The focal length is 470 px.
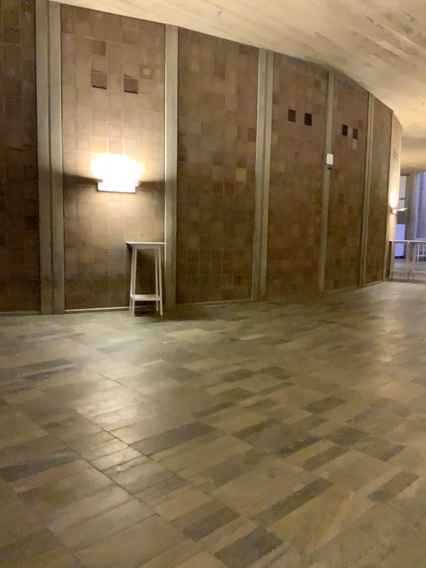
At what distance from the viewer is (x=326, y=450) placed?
302cm

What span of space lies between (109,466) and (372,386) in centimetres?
250

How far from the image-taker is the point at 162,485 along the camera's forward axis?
257 cm

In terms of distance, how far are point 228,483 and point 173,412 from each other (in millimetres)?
1081

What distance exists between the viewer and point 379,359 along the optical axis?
4.98 meters

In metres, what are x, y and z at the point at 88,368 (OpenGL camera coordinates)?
(-1.20, -0.88, -4.61)

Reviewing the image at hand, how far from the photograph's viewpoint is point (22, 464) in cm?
279

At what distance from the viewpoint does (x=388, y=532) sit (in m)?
2.21

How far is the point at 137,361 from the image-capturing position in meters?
4.86

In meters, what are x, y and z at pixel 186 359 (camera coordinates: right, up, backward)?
(-0.27, -0.86, -4.97)

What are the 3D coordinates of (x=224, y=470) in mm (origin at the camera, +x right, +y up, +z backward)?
(69, -1116, -2738)

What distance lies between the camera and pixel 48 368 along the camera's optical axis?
458cm

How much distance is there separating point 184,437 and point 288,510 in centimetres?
100

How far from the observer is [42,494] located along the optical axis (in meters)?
2.47

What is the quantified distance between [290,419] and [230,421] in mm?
449

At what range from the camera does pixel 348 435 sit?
3252mm
